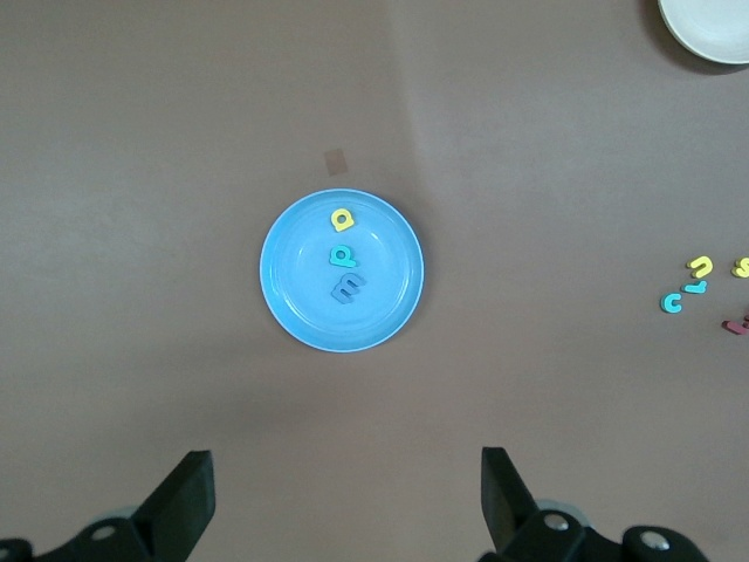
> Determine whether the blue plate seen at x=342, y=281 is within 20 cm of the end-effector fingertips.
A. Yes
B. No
B
